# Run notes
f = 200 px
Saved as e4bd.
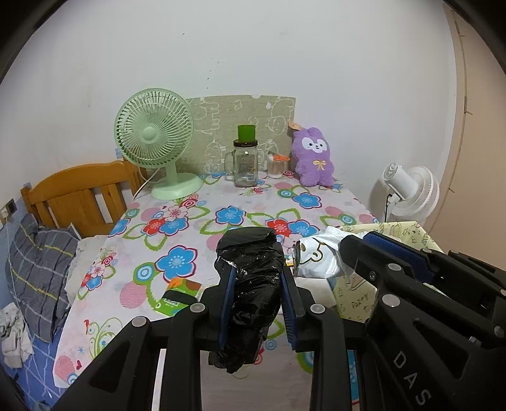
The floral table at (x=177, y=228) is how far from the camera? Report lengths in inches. In camera coordinates, the floral table at (x=177, y=228) has a depth of 16.7 inches.
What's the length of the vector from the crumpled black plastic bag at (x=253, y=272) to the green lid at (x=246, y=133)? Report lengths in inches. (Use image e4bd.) The real-world distance between the crumpled black plastic bag at (x=253, y=272) and the green lid at (x=246, y=133) is approximately 19.1 inches.
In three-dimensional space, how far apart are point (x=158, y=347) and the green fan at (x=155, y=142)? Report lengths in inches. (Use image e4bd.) The distance from point (x=158, y=347) to the green fan at (x=155, y=142) is 17.9 inches.
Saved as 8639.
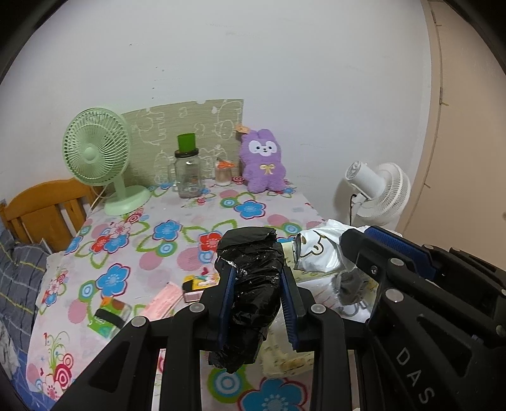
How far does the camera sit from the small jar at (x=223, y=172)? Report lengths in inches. The small jar at (x=223, y=172) lies at roughly 23.6 inches from the camera.
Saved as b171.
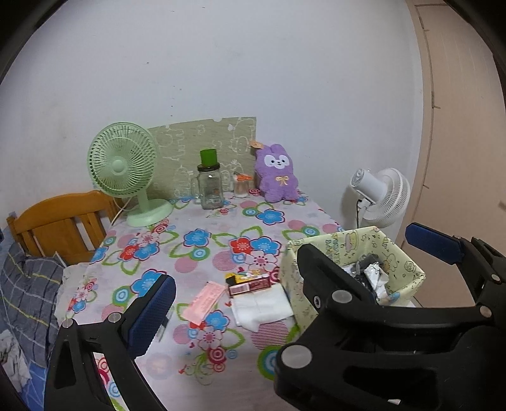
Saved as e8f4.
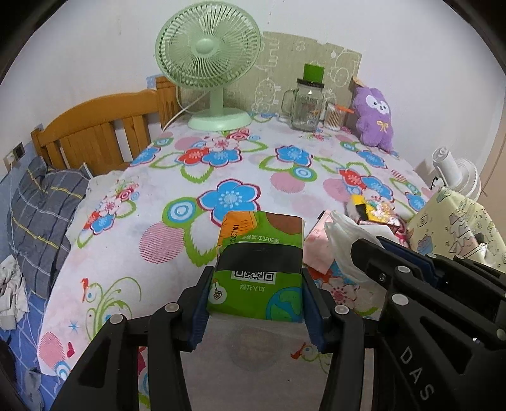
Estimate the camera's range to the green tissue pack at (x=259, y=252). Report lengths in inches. Measured from the camera, the green tissue pack at (x=259, y=252) is 4.3 inches away.
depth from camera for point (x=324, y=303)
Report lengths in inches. Measured from the camera, point (x=324, y=303) is 3.1 inches away.
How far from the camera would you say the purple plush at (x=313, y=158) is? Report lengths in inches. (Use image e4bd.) In camera coordinates, the purple plush at (x=313, y=158) has a depth of 22.8 inches.
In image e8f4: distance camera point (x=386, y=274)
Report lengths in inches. The estimated depth of point (x=386, y=274) from the camera is 3.0 inches.
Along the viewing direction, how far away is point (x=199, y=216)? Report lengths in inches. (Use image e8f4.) In camera coordinates, point (x=199, y=216) has a depth of 9.2 inches.
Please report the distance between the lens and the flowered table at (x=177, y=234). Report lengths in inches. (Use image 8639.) The distance from the camera to the flowered table at (x=177, y=234) is 16.4 inches.
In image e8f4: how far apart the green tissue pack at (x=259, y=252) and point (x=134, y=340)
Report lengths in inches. The Euclidean distance from the green tissue pack at (x=259, y=252) to point (x=134, y=340) measures 3.1 inches.
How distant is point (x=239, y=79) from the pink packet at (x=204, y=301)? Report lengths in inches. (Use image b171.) The pink packet at (x=204, y=301) and point (x=239, y=79) are 26.8 inches apart.
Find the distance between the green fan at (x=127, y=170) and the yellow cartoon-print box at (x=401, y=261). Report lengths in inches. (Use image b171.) Going straight from the green fan at (x=127, y=170) to the yellow cartoon-print box at (x=401, y=261) covers 24.7 inches.
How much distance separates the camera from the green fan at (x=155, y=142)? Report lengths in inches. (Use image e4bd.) The camera sees the green fan at (x=155, y=142) at a depth of 15.6 inches.
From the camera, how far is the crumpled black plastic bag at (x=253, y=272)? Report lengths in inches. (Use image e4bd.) Measured from the camera, the crumpled black plastic bag at (x=253, y=272) is 4.5 inches away.
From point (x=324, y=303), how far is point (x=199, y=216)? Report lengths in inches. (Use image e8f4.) Going straight from point (x=324, y=303) to point (x=199, y=216) covers 7.4 inches.
